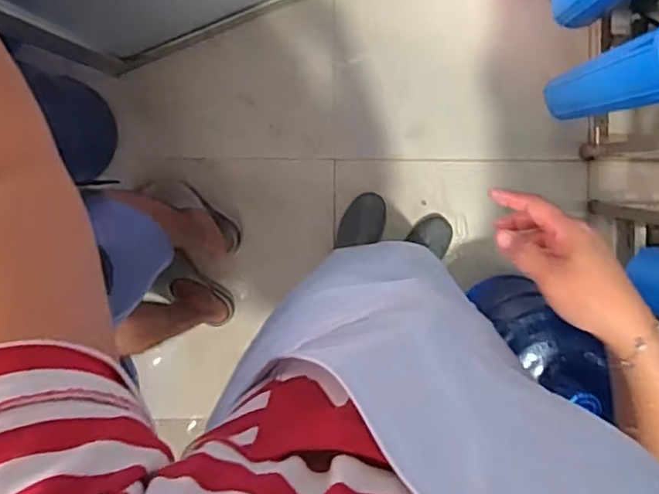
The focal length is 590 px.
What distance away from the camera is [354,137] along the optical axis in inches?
53.30

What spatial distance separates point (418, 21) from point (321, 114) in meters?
0.307

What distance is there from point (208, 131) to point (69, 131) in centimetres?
28.4

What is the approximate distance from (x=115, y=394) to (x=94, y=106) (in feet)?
4.051

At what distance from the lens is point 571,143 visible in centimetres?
133.7

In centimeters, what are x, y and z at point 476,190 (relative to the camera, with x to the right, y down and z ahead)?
(34.5, -13.4, 133.4)

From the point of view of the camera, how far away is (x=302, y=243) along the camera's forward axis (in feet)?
4.550

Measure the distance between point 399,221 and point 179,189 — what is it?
1.679ft

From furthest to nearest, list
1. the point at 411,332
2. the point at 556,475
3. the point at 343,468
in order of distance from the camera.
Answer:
the point at 411,332 → the point at 556,475 → the point at 343,468

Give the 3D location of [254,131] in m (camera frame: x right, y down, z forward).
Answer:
(-0.166, -0.271, 1.370)

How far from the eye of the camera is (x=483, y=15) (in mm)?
1294

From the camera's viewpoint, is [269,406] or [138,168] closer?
[269,406]

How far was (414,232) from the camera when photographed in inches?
53.43

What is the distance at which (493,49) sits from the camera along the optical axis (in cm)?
131.7

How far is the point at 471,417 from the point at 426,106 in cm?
115.2

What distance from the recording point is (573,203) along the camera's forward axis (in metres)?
1.371

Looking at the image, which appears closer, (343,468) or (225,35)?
(343,468)

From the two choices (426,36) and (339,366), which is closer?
(339,366)

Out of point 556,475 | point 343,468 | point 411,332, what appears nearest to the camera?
point 343,468

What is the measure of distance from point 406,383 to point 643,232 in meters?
1.178

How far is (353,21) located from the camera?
1.294 m

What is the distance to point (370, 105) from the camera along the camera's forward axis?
1.339m

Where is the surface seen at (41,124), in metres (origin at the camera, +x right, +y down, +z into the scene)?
(-0.165, -0.073, 0.358)
